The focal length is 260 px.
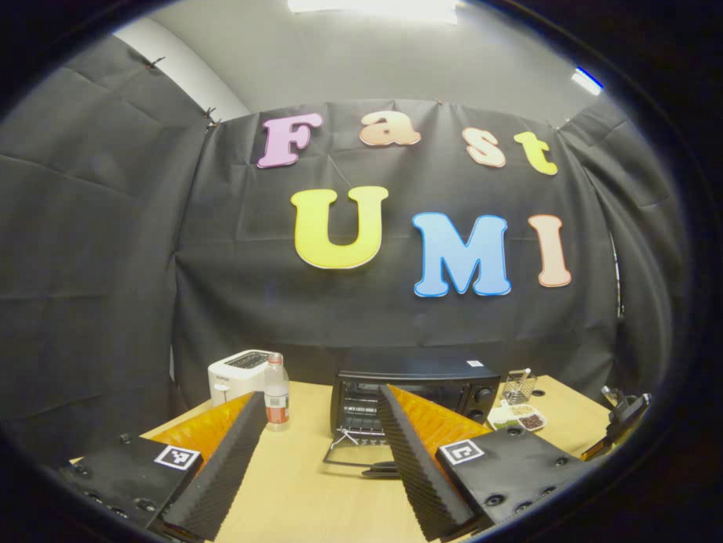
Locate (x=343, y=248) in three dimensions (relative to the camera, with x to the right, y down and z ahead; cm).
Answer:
(-6.0, -9.0, 85.1)

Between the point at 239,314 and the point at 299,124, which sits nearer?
the point at 239,314

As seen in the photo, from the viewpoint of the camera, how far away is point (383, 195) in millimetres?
881

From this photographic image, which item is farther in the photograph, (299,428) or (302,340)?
(302,340)

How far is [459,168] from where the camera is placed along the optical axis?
90.1 cm

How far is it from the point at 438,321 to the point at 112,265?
3.672 feet

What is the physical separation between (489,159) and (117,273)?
1.534 m

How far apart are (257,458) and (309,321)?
0.538m

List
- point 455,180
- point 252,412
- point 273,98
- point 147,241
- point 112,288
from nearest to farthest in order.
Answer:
point 252,412 < point 112,288 < point 147,241 < point 455,180 < point 273,98

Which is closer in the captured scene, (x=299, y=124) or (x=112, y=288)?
(x=112, y=288)

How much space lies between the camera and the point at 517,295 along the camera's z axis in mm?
798

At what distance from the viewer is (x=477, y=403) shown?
1.411 ft

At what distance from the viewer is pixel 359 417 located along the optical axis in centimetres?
53.6

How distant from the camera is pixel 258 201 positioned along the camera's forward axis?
3.004 feet

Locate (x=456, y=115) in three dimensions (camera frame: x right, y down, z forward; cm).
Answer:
(52.1, -86.4, 94.5)

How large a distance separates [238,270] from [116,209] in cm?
54.7

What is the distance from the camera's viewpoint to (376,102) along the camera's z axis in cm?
100.0

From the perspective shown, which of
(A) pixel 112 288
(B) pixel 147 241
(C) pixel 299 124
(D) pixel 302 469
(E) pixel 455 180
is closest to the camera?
(D) pixel 302 469

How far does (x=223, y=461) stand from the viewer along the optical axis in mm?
55

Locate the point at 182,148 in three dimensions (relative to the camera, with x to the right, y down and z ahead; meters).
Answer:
(-0.800, -0.689, 0.819)

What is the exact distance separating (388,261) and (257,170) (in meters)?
0.717

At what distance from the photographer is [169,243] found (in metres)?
0.769

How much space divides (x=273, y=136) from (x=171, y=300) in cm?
97.8
